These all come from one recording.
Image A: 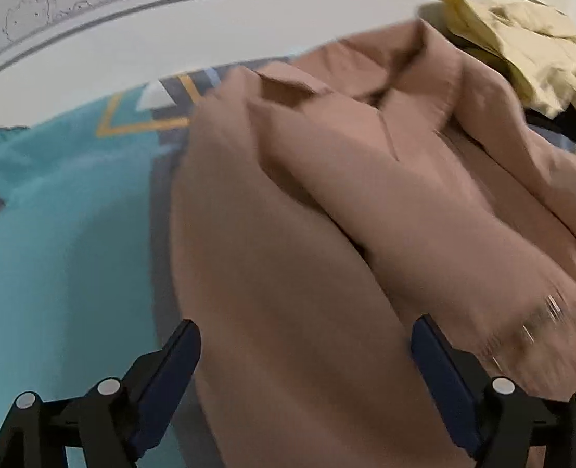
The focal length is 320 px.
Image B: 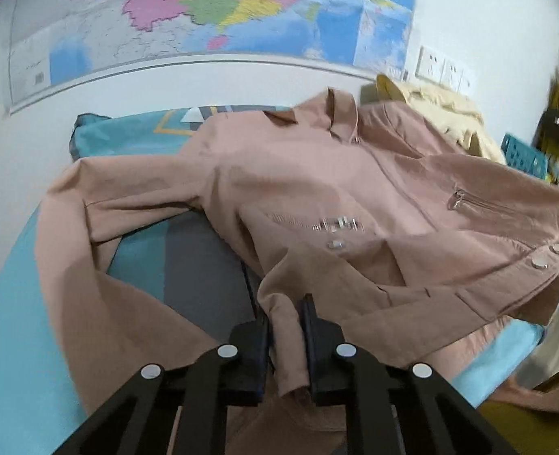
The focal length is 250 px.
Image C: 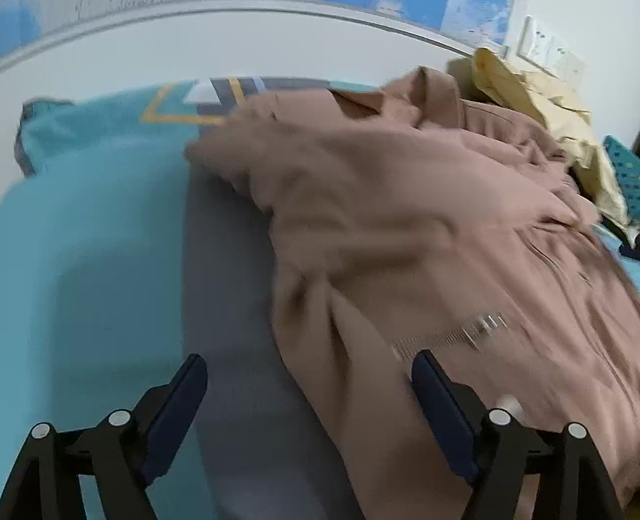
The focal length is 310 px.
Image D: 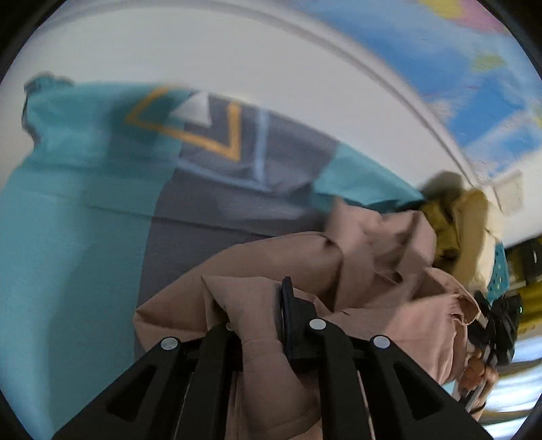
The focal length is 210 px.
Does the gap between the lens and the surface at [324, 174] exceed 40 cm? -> No
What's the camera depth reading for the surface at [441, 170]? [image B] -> 31.3 cm
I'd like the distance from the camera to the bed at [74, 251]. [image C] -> 16.4 cm
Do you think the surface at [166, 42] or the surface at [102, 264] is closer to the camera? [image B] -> The surface at [102, 264]
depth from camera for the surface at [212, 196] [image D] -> 18.5 cm
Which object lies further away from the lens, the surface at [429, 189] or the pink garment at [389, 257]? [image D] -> The surface at [429, 189]
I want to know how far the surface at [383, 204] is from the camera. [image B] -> 27.6 cm
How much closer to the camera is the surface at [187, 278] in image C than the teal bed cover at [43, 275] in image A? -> 4.4 cm
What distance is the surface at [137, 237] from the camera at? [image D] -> 15.6 cm
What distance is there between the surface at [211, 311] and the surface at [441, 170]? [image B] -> 35.7 cm
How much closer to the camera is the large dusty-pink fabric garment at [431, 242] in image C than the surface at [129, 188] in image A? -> 10.5 cm
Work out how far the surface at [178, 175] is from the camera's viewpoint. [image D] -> 18.3 cm
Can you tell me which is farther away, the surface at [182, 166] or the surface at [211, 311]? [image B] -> The surface at [182, 166]
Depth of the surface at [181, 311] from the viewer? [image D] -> 12.1 cm
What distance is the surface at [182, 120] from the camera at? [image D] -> 17.0 cm
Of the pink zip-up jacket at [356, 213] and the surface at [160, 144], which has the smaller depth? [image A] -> The pink zip-up jacket at [356, 213]
